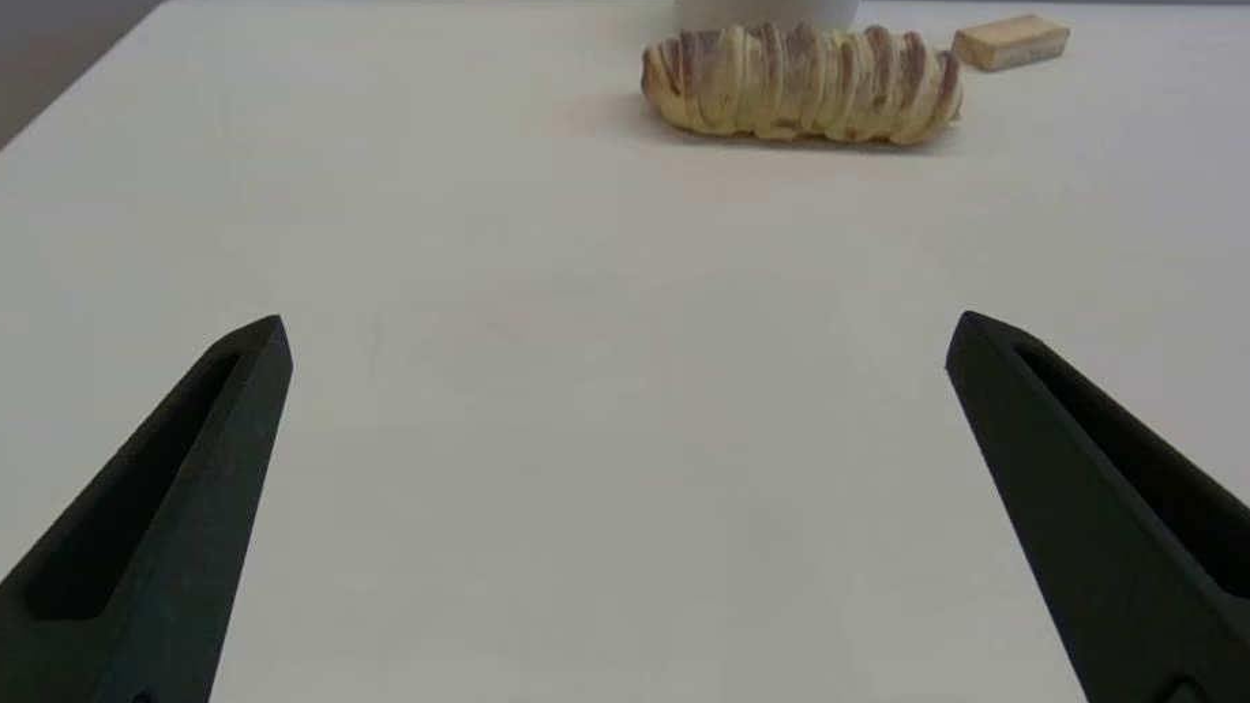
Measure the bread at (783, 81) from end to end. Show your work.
Actual size ≈ 14.7 cm
Opposite edges: (642, 78), (960, 87)
Apparent size = √((960 - 642)² + (87 - 78)²) = 318 px
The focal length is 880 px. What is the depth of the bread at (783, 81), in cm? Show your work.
Distance from the camera = focal length · actual size / apparent size = 880 · 14.7 / 318 = 40.7 cm
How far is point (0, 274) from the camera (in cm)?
34.1
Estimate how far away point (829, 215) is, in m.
0.375
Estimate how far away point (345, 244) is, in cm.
35.7
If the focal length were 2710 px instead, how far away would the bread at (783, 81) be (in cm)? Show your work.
Distance from the camera = focal length · actual size / apparent size = 2710 · 14.7 / 318 = 125.3 cm
